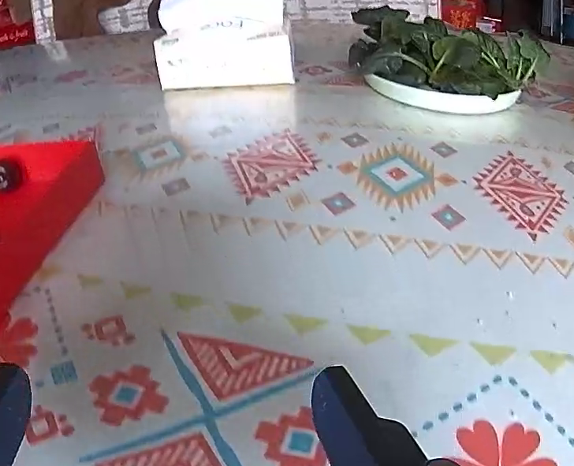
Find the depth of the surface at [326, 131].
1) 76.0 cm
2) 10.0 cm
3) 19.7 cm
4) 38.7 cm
4) 38.7 cm

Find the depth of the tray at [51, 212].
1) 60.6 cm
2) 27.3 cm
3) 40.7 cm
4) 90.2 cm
2) 27.3 cm

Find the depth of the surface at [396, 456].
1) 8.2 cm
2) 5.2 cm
1) 8.2 cm

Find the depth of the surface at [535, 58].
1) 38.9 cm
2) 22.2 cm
1) 38.9 cm

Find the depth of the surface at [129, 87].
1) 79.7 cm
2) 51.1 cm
2) 51.1 cm

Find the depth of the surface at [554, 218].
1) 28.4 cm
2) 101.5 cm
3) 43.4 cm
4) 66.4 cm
1) 28.4 cm

